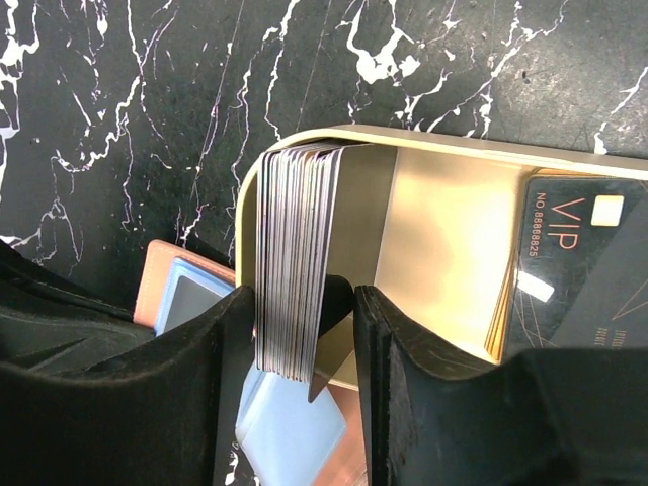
1. Check whether the black credit card at [581, 278] sits less than 7 in away from the jaw tips. Answer yes or no.
Yes
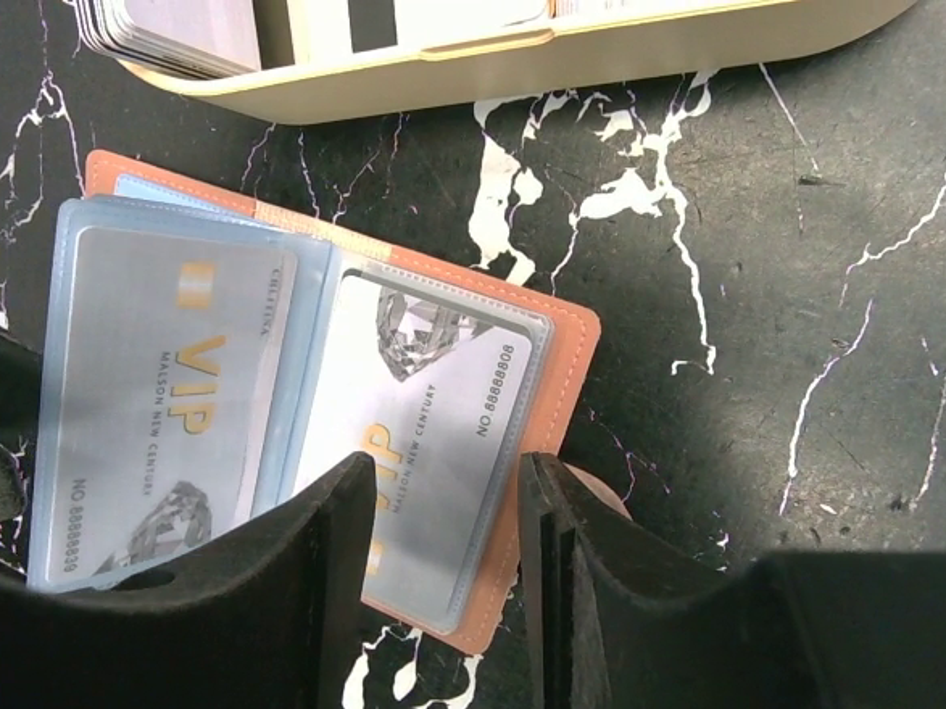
2. Check whether the silvery VIP card at [426, 377] sits less than 2 in away from the jaw tips. Answer yes or no.
Yes
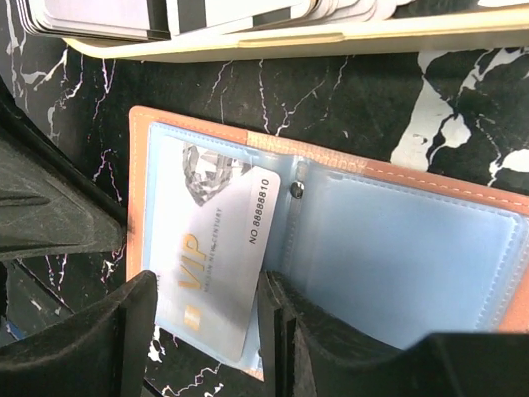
3. Check whether the white VIP card at [214, 199] sits less than 2.6 in away from the jaw tips. Answer yes or no.
Yes
